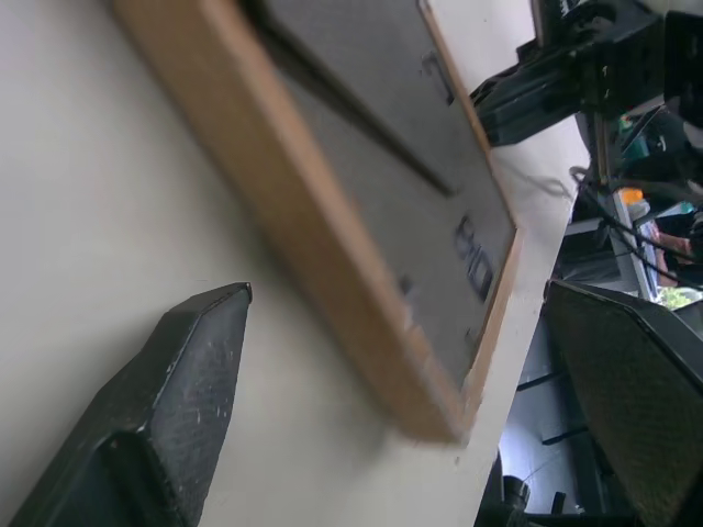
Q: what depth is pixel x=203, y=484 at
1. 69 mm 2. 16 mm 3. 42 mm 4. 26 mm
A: 1
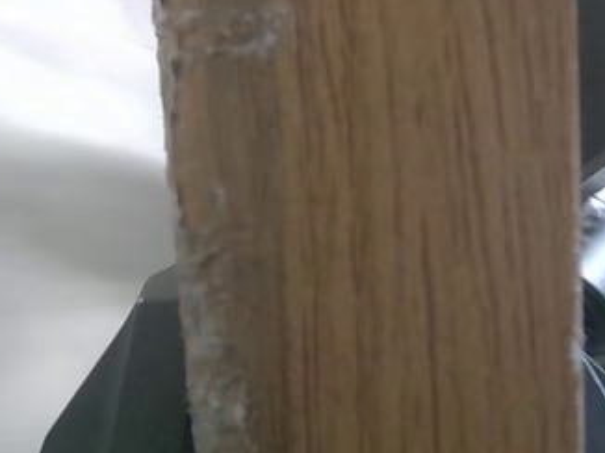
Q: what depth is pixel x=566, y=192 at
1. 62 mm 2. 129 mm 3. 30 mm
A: 1
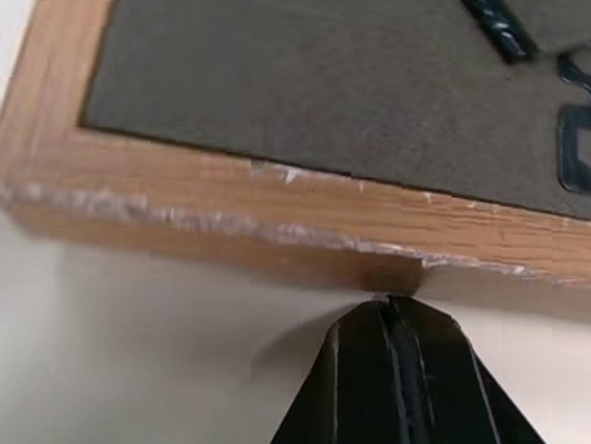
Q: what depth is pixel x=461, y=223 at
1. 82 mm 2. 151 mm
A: 1
